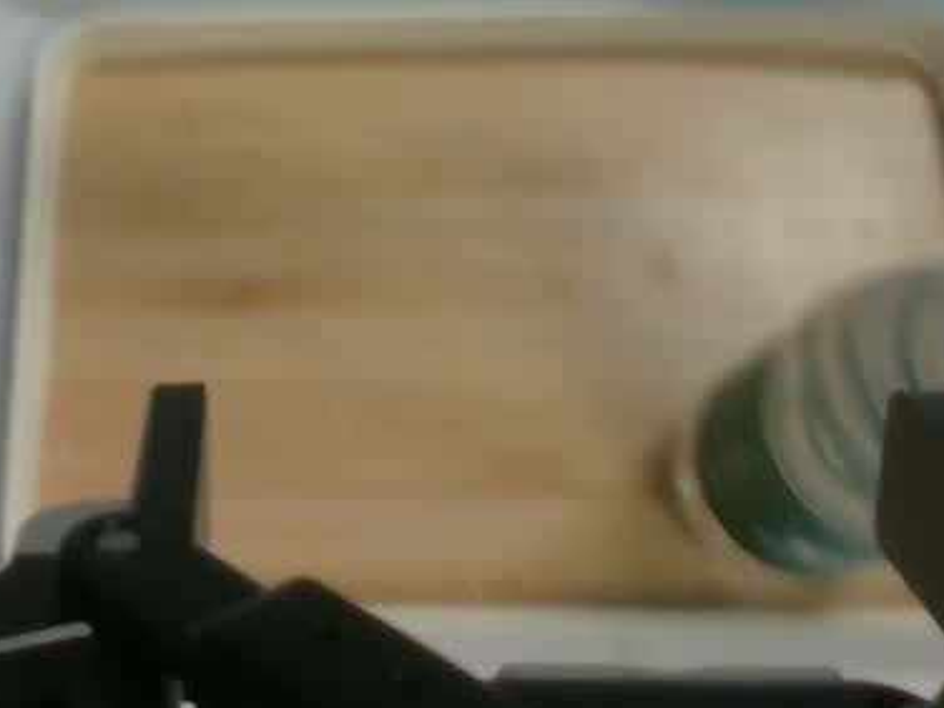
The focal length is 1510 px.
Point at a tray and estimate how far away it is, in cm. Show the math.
Location: (433, 284)
Endpoints: (497, 601), (508, 21)
Span in pixels = √((508 - 497)² + (601 - 21)²) = 580 px
Physical span ≈ 18.8 cm
Depth = focal length · physical span / span in pixels = 1510 · 18.8 / 580 = 48.9 cm
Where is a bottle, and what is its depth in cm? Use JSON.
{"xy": [847, 423], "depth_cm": 35.1}
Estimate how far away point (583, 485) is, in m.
0.459
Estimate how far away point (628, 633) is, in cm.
44.3
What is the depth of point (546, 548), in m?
0.453
